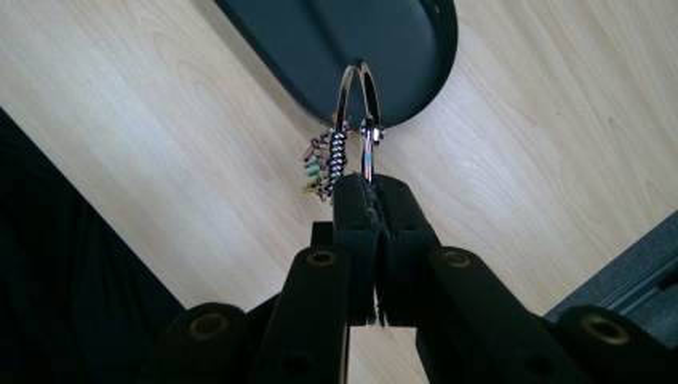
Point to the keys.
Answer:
(323, 167)

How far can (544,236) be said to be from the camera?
34.1cm

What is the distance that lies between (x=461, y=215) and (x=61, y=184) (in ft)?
1.257

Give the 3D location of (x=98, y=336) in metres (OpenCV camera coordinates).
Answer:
(-0.257, 0.155, 0.370)

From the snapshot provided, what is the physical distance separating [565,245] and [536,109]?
0.455 ft

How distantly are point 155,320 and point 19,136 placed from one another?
0.217 meters

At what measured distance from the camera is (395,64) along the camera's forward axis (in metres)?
0.307

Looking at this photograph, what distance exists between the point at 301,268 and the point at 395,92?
0.267 meters

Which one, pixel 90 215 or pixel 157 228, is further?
pixel 90 215

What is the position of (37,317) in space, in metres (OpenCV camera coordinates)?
(-0.313, 0.130, 0.360)

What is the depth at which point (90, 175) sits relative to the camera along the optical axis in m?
0.298

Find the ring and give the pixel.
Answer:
(357, 103)

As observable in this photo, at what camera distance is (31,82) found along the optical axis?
287 millimetres

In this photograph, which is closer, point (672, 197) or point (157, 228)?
point (157, 228)

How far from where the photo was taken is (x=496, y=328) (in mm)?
54

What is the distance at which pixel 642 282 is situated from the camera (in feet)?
3.751

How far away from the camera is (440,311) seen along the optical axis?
0.220 feet

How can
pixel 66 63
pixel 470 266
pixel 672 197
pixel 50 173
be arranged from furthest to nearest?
pixel 672 197 → pixel 50 173 → pixel 66 63 → pixel 470 266

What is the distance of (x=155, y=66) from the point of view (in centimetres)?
29.3
